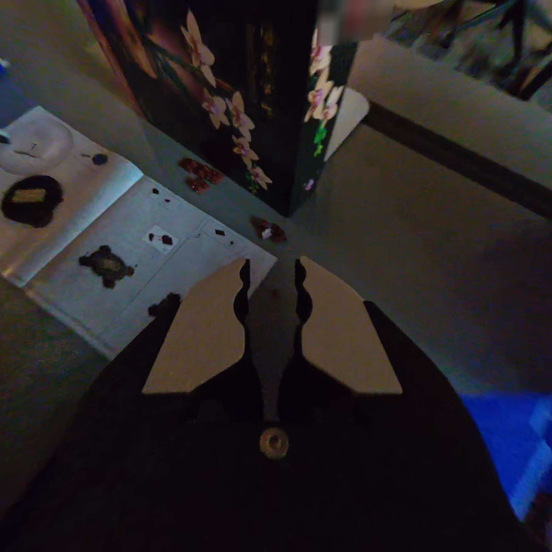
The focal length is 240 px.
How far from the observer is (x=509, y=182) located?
0.314 meters

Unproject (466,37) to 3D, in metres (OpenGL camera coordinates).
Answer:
(1.209, 1.520, -1.532)

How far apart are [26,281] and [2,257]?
0.131 ft

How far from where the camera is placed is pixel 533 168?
1.059 ft

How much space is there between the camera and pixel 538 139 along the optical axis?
341mm

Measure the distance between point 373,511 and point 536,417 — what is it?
159 millimetres

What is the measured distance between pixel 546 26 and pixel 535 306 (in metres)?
2.249

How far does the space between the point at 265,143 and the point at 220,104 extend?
4.9cm

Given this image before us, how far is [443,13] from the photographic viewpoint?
5.258 feet

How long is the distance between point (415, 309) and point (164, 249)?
0.910 feet

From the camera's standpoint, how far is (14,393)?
211 millimetres

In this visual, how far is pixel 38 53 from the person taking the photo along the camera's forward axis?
1.172ft

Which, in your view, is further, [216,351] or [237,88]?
[237,88]

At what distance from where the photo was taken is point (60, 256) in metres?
0.254

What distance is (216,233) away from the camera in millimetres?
271

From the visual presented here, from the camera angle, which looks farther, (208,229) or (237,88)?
(208,229)

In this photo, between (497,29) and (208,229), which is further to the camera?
(497,29)

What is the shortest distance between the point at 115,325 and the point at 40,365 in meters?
0.070

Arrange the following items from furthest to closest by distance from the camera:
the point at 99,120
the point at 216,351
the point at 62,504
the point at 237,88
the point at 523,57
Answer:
the point at 523,57, the point at 99,120, the point at 237,88, the point at 216,351, the point at 62,504

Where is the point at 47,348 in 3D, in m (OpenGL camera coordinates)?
(-0.215, -0.068, -0.224)

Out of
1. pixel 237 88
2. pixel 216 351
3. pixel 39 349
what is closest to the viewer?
pixel 216 351

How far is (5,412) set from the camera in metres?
0.206

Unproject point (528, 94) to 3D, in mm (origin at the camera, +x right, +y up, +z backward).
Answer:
(1340, 966, -1279)
